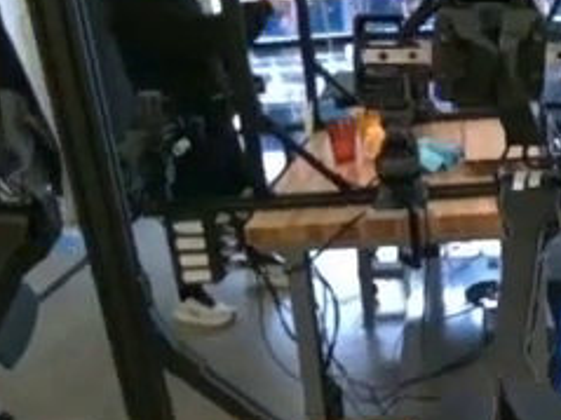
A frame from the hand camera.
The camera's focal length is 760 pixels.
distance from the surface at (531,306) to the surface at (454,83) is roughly 30 cm
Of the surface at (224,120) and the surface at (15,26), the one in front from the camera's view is the surface at (224,120).
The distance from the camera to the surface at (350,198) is 190 cm.
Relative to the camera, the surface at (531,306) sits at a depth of 69 cm.
